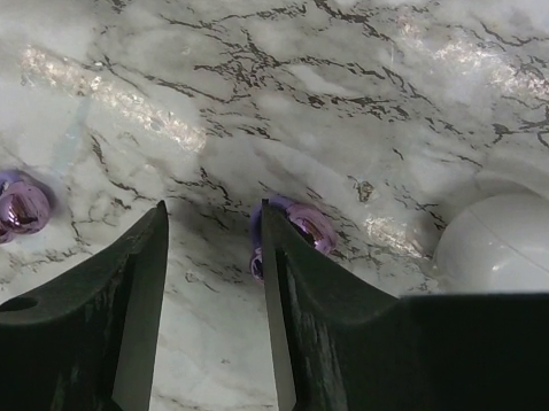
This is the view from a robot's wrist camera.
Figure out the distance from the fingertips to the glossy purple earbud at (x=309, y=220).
31 millimeters
